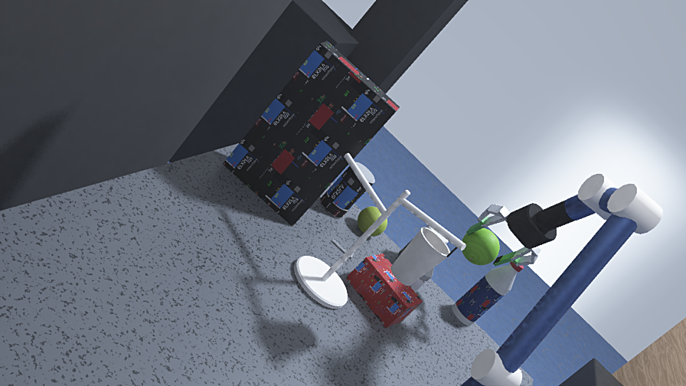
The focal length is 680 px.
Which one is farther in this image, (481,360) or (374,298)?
(374,298)

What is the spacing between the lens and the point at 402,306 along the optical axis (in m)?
1.306

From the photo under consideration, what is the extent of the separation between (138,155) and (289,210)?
1.599 feet

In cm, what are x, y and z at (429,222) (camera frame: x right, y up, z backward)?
(14.5, -4.9, -114.4)

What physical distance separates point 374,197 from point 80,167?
648 mm

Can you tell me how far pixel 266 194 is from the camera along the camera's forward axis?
1.365m

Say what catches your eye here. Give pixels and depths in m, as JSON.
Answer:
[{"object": "box", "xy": [310, 132], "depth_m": 1.308}, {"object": "cup", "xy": [419, 256], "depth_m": 1.119}, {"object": "can", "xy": [345, 191], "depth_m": 1.510}]

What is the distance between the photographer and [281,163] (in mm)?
1339

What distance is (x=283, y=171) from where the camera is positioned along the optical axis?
134.3 centimetres

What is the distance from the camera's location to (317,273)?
4.175 feet

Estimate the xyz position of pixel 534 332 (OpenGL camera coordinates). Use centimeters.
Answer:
(32.5, -23.7, -115.9)

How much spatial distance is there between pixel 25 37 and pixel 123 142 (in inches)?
21.92

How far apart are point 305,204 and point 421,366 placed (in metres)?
0.384

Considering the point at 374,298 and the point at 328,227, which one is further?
the point at 328,227

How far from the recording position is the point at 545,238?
53.36 inches

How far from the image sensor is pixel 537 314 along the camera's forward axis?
1.163m

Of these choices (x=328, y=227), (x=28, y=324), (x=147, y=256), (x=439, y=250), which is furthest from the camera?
(x=328, y=227)

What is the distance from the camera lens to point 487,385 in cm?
117.3
